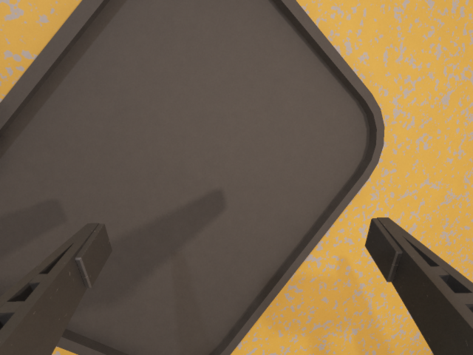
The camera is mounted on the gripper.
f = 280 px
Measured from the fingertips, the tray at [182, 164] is 81 millimetres away.
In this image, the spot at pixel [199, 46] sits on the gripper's left.
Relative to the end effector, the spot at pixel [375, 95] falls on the right.
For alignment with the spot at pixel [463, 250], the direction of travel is right.
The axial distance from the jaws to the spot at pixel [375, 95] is 127 millimetres.
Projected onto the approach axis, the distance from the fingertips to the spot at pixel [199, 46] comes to 94 millimetres.
